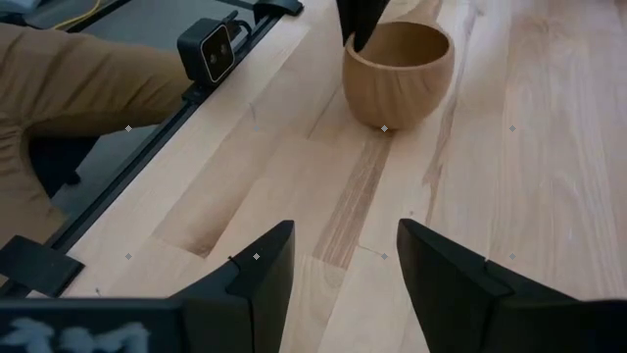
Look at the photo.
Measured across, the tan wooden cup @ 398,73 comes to 0.09 m.
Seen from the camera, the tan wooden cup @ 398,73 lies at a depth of 0.25 m.
